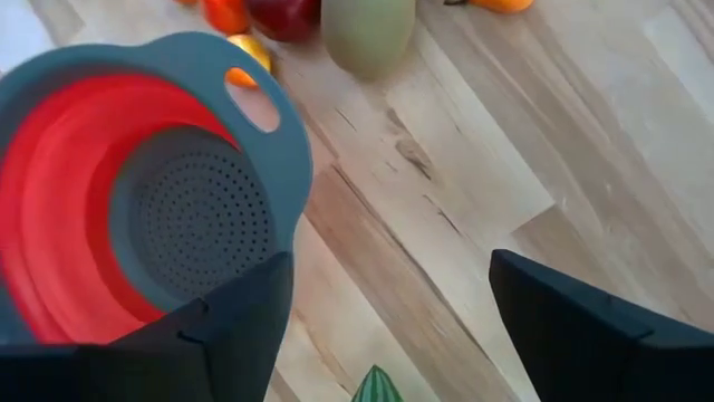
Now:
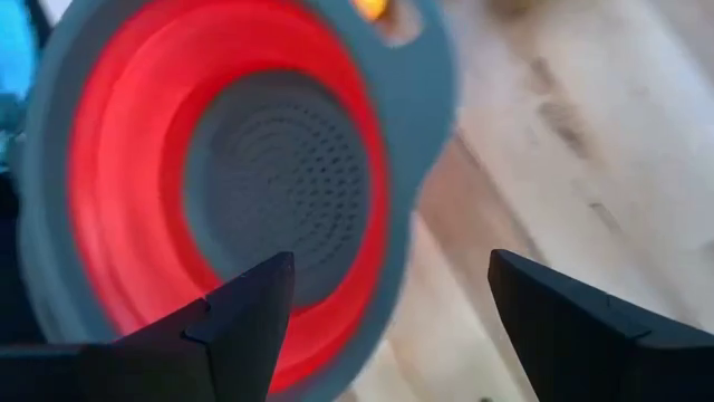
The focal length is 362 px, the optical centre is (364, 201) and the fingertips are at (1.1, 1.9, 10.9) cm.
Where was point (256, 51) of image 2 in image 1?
[161, 116]
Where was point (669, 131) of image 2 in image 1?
[479, 157]
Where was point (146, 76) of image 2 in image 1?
[59, 147]
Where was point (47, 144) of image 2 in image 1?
out of view
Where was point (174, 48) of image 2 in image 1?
[81, 124]
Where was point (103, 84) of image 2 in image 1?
[17, 162]
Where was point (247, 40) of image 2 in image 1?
[151, 110]
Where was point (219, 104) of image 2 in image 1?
[135, 158]
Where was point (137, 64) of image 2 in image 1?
[48, 141]
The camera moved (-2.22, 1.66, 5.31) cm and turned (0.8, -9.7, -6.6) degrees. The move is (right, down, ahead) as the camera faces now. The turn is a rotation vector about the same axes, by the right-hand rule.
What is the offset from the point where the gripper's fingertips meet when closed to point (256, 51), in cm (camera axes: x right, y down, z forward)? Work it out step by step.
Same point in image 1: (161, 116)
Lens distortion: small
Corrected for the turn = (161, 116) rotated by (-0.8, 9.7, 6.6) degrees = (245, 110)
Parallax in y = 110 - 51 = 59 px
Pixels from centre = 110 - 201 = -91 px
Depth = (focal length × move down - pixels from centre × move ahead) / parallax = (362 × 1.66 - (-91) × 5.31) / 59 = (600.92 - (-483.21)) / 59 = 1084.13 / 59 = 18.4 cm
Right of the camera = (x - centre x) × depth / focal length = (256 - 364) × 18.4 / 362 = -5.5 cm
Down from the camera = (y - centre y) × depth / focal length = (51 - 201) × 18.4 / 362 = -7.6 cm
From the fingertips = (right, down, depth) - fingertips = (-5.5, -7.6, 18.4) - (1.1, 1.9, 10.9) = (-6.6, -9.5, 7.5) cm
Would the fingertips close on that exact spot? no
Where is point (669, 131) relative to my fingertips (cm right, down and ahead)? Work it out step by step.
Same point in image 1: (479, 157)
Lens distortion: small
Corrected for the turn = (479, 157) rotated by (-0.8, 9.7, 6.6) degrees = (555, 177)
Parallax in x = 555 - 669 = -114 px
Pixels from centre = 555 - 364 = 191 px
Depth = (focal length × move right - pixels from centre × move ahead) / parallax = (362 × (-2.22) - 191 × 5.31) / (-114) = (-803.64 - 1014.21) / (-114) = -1817.85 / (-114) = 15.9 cm
Right of the camera ≈ 13.6 cm
Down from the camera ≈ -3.1 cm
From the fingertips = (right, down, depth) - fingertips = (13.6, -3.1, 15.9) - (1.1, 1.9, 10.9) = (12.5, -5.0, 5.0) cm
Would the fingertips close on that exact spot? no
